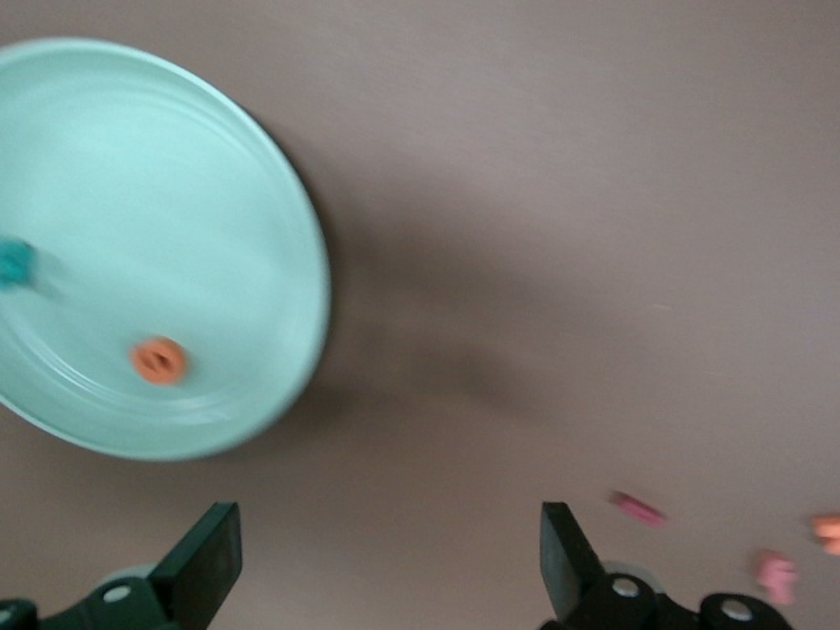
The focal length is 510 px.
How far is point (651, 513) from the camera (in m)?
0.294
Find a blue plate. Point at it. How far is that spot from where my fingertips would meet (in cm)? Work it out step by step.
Where the fingertips would meet: pixel (392, 513), depth ≈ 16.4 cm
Blue plate: pixel (162, 215), depth ≈ 24.9 cm
Forward = object depth - fingertip depth = 24.9 - 16.4 = 8.5 cm
Right of the fingertips ≈ -11.9 cm
Down from the fingertips ≈ -11.4 cm
Distance = √(forward² + right² + down²) = √(8.5² + (-11.9)² + (-11.4)²) = 18.5 cm
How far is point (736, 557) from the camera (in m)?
0.306
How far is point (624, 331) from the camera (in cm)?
26.5
